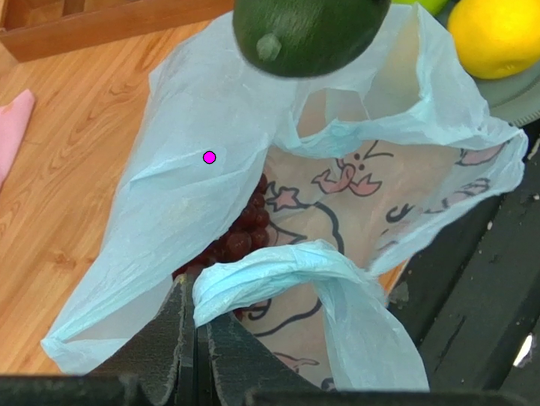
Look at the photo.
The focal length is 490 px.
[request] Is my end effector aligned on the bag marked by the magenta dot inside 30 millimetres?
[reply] No
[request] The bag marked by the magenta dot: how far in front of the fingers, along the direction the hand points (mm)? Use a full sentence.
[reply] In the gripper's forward direction, the gap from the tips to the bag marked by the magenta dot measures 107 millimetres.
